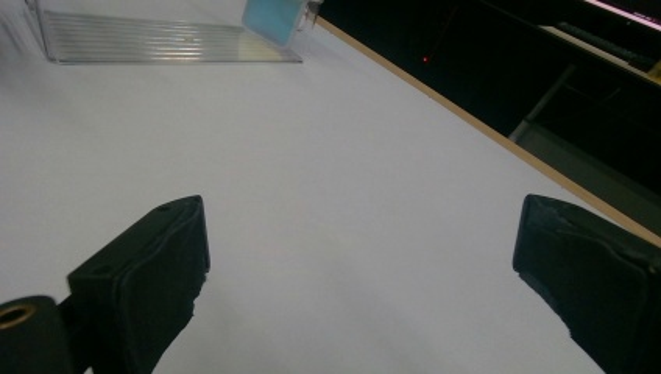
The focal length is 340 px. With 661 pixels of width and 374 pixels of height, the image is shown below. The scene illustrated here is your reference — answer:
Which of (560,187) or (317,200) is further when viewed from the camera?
(560,187)

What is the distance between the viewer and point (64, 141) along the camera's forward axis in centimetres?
20.5

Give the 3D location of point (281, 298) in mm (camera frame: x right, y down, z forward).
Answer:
(-25, 58, 176)

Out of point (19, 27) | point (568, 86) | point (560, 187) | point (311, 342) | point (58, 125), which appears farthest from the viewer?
point (568, 86)

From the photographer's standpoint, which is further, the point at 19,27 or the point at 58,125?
the point at 19,27

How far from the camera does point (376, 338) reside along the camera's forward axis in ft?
0.580

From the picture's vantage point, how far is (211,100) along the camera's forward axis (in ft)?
0.951

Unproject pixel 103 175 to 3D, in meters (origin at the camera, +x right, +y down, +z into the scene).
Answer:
(-0.131, -0.007, 0.196)

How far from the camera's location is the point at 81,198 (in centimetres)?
18.0

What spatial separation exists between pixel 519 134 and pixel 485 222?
1.463 metres

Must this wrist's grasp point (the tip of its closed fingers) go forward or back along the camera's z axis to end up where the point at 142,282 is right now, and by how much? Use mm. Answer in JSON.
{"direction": "back", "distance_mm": 52}

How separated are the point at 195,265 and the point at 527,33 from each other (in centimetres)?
114.9

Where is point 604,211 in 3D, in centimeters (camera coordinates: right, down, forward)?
(34.2, 3.0, 42.0)

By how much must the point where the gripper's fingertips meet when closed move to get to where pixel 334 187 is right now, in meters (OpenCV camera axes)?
(-0.005, -0.006, 0.144)

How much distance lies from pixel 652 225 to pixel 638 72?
0.728 metres

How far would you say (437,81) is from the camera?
1837mm

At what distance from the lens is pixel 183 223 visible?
0.075 meters

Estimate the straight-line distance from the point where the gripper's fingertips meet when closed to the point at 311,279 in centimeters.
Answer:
9.2

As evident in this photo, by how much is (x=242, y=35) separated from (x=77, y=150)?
10.79 inches

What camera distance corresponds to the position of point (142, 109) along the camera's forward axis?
0.251m

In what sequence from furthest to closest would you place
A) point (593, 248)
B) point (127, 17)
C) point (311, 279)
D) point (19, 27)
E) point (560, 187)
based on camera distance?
point (560, 187) → point (127, 17) → point (19, 27) → point (311, 279) → point (593, 248)

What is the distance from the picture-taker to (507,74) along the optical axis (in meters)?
1.523

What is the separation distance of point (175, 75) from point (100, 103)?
7.7cm

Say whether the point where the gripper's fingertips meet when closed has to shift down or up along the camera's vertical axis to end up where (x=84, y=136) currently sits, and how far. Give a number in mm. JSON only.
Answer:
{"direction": "up", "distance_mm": 39}

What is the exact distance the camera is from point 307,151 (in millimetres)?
280

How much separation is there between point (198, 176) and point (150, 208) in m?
0.038

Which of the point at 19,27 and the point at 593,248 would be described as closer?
the point at 593,248
